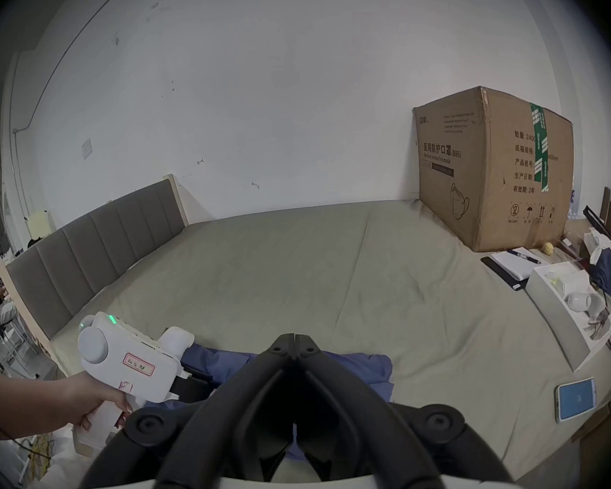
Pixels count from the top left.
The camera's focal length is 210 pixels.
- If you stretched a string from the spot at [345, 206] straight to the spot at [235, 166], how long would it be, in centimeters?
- around 66.8 cm
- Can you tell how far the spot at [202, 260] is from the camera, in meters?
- around 0.750 m
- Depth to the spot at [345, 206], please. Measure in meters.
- around 1.078 m
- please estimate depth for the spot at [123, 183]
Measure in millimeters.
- around 1259 mm
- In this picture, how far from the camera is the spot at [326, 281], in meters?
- around 0.527 m
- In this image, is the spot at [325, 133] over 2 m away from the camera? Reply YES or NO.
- NO
